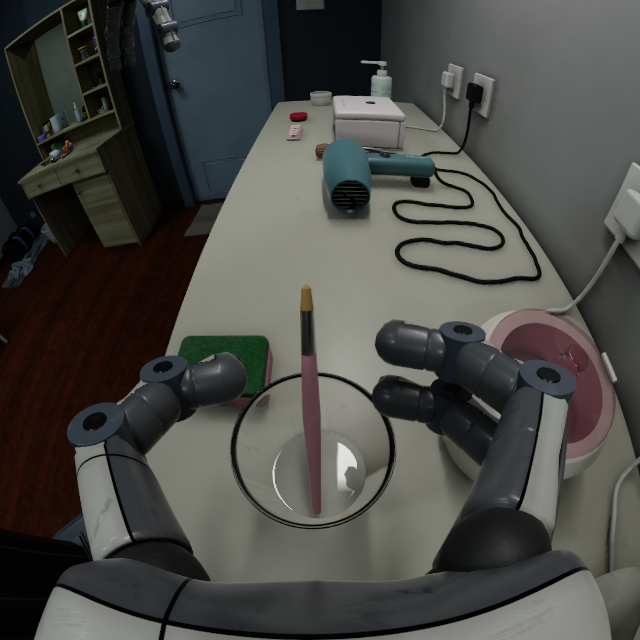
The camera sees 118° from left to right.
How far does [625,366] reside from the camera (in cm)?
21.6

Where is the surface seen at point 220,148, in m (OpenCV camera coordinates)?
(-0.656, -1.131, 1.769)

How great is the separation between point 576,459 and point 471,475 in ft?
0.270

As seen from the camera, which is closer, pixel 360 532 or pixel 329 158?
pixel 360 532

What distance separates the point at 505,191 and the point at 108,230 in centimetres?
216.5

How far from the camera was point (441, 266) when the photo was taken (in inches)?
13.50

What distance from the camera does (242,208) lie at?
0.433 meters

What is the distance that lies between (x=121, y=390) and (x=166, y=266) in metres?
0.795

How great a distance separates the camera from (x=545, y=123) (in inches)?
11.87

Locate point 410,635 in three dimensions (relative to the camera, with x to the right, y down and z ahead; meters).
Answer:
(0.009, 0.030, 0.018)

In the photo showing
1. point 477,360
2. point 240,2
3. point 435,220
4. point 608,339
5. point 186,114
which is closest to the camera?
point 477,360

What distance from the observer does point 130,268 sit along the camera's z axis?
5.484ft

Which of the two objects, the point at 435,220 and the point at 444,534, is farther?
the point at 435,220

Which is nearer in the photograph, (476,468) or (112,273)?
(476,468)

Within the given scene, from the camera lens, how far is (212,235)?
0.394 metres

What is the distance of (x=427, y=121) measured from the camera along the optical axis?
28.78 inches

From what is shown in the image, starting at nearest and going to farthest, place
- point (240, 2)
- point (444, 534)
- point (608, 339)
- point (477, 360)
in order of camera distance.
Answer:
point (477, 360) → point (444, 534) → point (608, 339) → point (240, 2)

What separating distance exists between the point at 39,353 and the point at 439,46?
229.1 centimetres

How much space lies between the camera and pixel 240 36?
46.72 inches

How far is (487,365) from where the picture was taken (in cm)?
7.9

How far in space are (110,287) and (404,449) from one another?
1923 mm

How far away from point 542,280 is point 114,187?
2.009 m

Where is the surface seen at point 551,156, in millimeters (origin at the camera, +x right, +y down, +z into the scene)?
(326, -230, 310)
